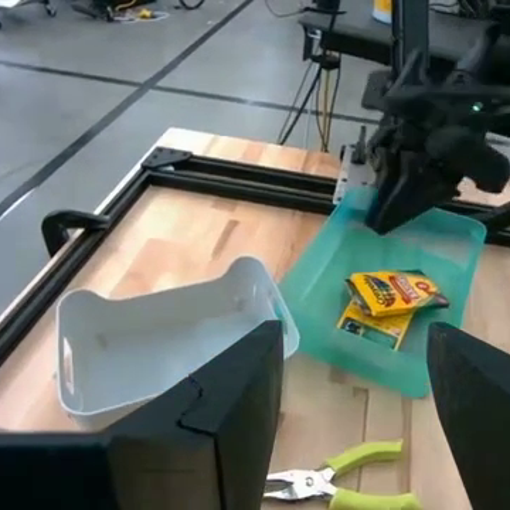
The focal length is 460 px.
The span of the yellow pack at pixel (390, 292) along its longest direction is 4.1 inches.
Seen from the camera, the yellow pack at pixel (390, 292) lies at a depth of 20.8 inches.
